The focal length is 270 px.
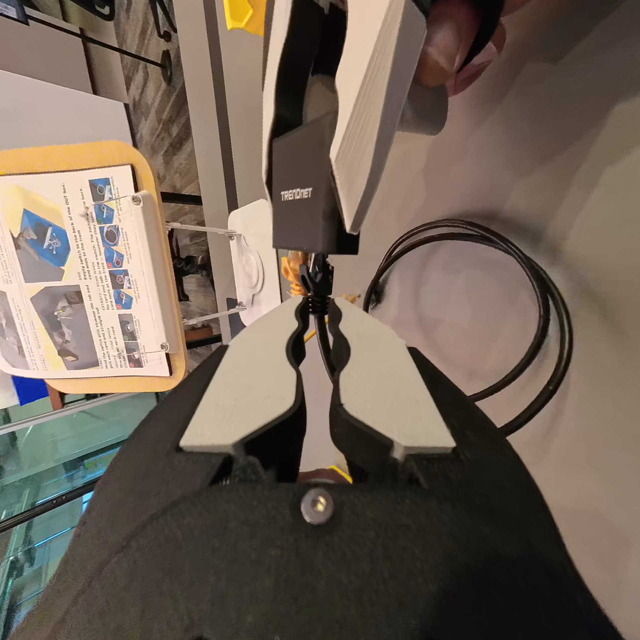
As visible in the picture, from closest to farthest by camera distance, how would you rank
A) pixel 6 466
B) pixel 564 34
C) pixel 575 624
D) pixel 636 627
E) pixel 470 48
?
1. pixel 575 624
2. pixel 470 48
3. pixel 564 34
4. pixel 636 627
5. pixel 6 466

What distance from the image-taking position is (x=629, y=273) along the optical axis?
159 mm

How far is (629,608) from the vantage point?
0.187m

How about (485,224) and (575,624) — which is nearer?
(575,624)

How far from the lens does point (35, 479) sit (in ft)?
13.049

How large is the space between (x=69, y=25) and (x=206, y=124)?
20.217 feet

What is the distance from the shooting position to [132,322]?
38.2cm

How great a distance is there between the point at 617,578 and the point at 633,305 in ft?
0.634

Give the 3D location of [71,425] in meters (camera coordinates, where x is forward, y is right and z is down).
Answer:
(4.252, -3.935, 1.676)

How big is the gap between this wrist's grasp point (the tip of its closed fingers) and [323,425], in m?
0.335

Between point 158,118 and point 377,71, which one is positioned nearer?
point 377,71

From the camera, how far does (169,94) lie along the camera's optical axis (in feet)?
8.333

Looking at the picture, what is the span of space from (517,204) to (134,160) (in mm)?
420

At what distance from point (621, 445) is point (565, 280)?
11.2 cm

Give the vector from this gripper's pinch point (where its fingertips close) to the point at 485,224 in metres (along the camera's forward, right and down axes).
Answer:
(0.066, 0.129, -0.064)

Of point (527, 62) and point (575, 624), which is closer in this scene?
point (575, 624)

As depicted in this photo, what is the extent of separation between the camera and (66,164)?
34.4cm

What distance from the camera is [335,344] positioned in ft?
0.342

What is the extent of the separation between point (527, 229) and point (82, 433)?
6084 millimetres

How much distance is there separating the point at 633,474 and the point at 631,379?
6.4cm

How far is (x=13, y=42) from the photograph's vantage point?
3602 mm

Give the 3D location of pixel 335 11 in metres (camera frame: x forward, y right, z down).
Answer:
(0.126, 0.007, -0.144)

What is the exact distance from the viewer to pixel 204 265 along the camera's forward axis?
2.031 m

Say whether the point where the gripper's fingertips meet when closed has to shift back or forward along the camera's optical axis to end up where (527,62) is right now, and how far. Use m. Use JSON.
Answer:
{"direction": "forward", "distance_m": 0.032}

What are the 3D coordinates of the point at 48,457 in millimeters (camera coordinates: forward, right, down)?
(4076, -4116, 2082)

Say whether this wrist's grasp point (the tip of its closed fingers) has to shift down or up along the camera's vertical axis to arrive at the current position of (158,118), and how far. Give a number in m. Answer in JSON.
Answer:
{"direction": "up", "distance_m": 2.177}

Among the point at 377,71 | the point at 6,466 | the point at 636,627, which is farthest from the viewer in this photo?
the point at 6,466
